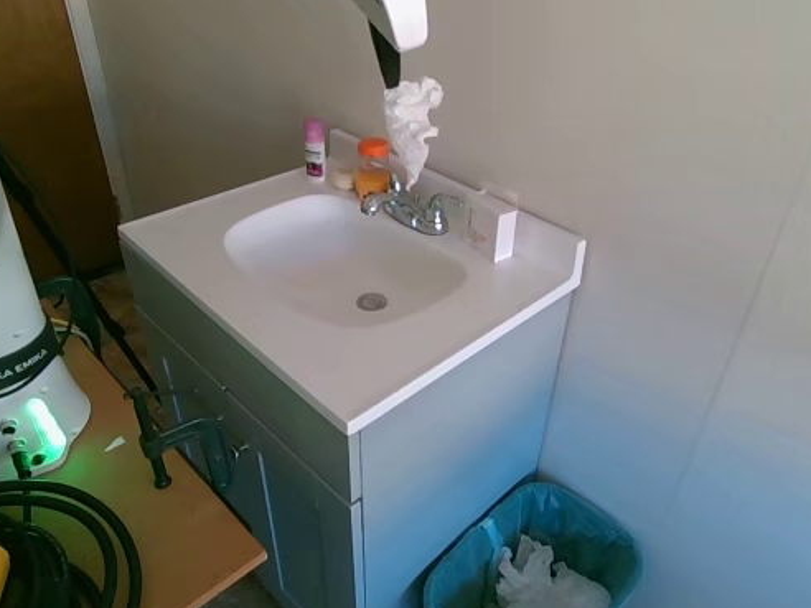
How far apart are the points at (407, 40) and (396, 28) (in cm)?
1.9
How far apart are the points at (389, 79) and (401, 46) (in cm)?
12.5
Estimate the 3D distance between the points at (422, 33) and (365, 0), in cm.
10.6
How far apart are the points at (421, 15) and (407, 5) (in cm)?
1.8
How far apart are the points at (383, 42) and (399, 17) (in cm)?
10.0
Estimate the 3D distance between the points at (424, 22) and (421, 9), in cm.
1.5
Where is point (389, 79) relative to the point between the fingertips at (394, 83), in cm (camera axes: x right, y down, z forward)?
-0.6, 0.1, -1.7
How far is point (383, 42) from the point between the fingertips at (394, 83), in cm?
7.4
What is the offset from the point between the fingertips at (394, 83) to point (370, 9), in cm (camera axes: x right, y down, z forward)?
-2.4, -5.5, -9.7
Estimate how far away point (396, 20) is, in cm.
67.6
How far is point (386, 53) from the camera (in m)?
0.787
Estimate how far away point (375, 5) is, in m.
0.717
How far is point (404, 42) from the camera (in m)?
0.694
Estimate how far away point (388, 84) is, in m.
0.827
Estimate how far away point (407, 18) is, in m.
0.679
